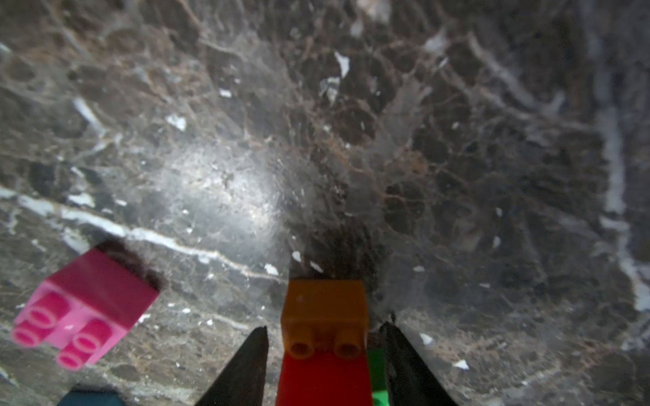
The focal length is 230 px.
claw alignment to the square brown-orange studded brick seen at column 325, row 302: 0.1 centimeters right and 2.0 centimeters up
